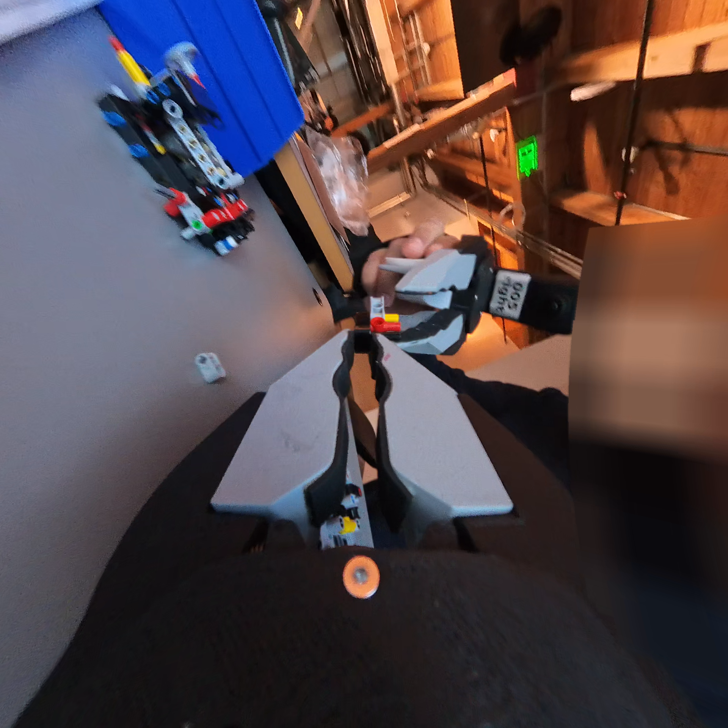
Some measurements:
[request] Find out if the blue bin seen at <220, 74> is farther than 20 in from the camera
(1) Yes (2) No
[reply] 2
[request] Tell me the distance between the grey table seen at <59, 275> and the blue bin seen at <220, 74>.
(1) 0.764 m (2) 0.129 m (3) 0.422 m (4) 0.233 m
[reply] 4
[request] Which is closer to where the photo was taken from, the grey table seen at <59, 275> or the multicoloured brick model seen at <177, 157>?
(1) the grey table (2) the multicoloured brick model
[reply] 1
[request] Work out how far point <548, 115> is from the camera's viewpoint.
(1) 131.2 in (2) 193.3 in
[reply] 1
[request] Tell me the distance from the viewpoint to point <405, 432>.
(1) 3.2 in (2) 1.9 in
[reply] 1
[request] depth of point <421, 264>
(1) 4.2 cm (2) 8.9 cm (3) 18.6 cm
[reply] 3
